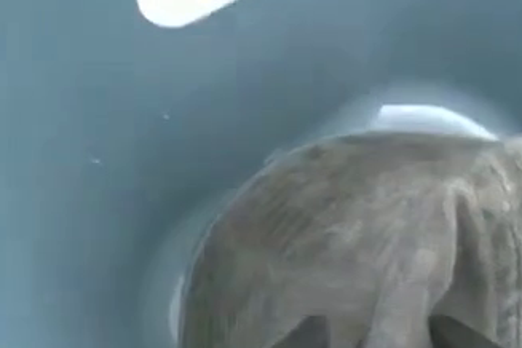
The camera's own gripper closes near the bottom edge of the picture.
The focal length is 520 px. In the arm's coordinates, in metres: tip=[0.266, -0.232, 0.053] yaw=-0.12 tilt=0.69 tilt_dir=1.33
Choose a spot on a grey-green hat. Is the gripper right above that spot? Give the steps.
Grey-green hat: pixel (514, 230)
Spot straight below the gripper: (385, 337)
Gap right in the image: about 0.027 m
Gap up in the image: about 0.022 m
Image right, in the arm's axes = (cos(yaw), sin(yaw)) = (cos(-0.12), sin(-0.12)) = (0.993, -0.120)
Image up, in the arm's axes = (-sin(yaw), cos(yaw)) = (0.120, 0.993)
Move = gap right * image right + gap up * image up = 0.027 * (0.993, -0.120) + 0.022 * (0.120, 0.993) = (0.029, 0.019) m
Goal = tip + move = (0.266, -0.232) + (0.029, 0.019) = (0.295, -0.213) m
Distance to move = sqrt(0.029^2 + 0.019^2) = 0.035 m
Lined up (within 0.02 m)? 0.035 >= 0.02, so no
